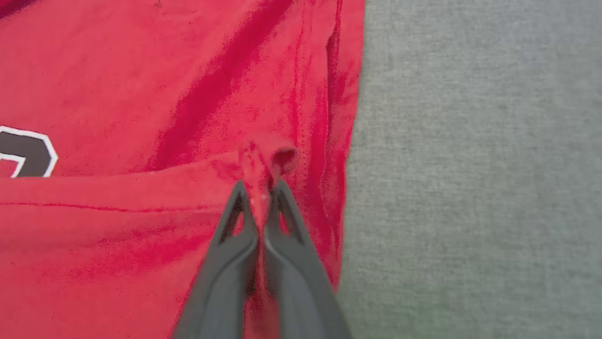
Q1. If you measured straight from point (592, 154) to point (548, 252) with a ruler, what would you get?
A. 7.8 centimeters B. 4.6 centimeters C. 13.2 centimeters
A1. B

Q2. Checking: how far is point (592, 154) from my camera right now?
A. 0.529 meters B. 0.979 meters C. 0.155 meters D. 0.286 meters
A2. C

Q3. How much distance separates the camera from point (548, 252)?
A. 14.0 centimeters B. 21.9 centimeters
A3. A

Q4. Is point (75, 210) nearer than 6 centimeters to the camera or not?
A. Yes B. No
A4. B

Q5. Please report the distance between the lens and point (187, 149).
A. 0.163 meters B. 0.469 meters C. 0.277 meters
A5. A

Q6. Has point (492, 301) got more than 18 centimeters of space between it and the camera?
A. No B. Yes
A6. A

